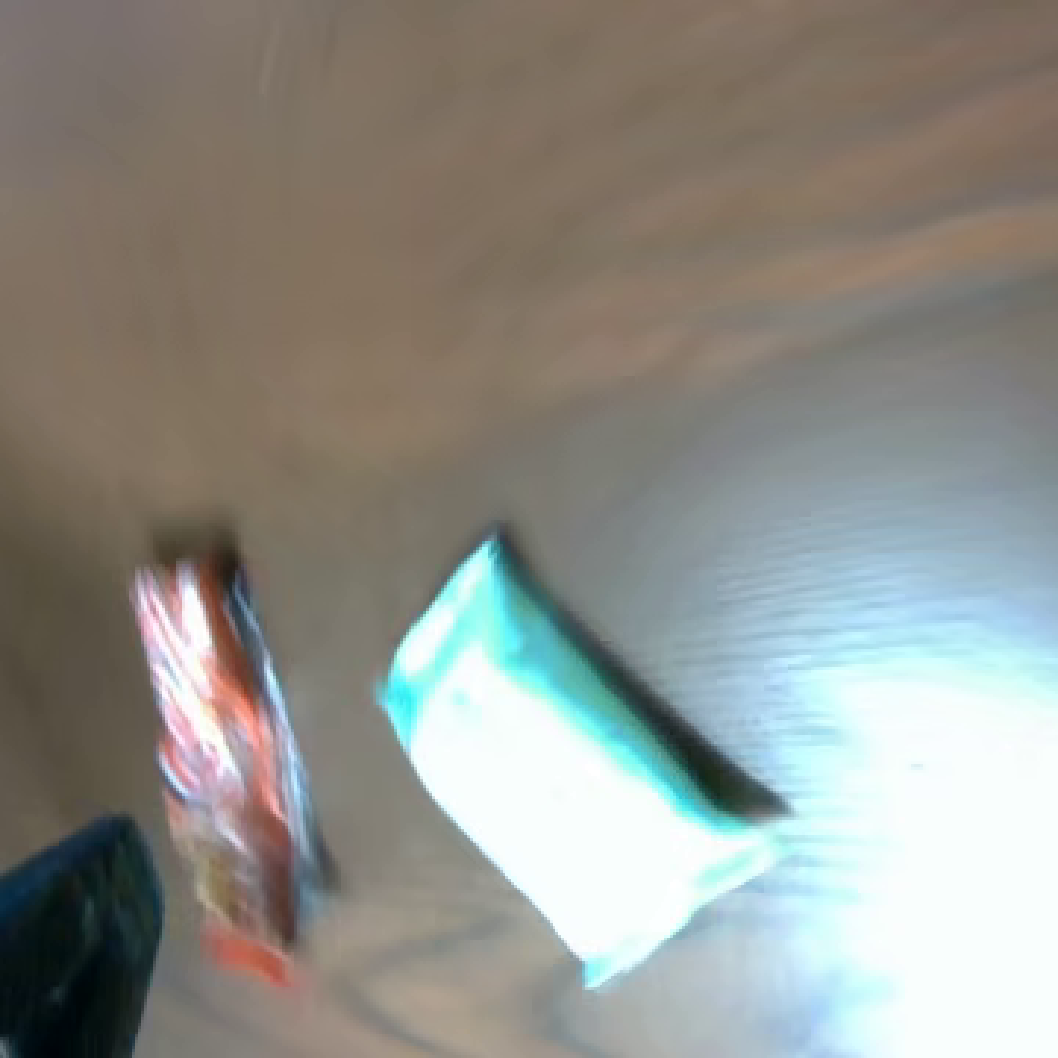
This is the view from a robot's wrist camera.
The teal packet at [559, 780] measures 0.072 m across.
The real-world length of the teal packet at [559, 780] comes to approximately 0.129 m.
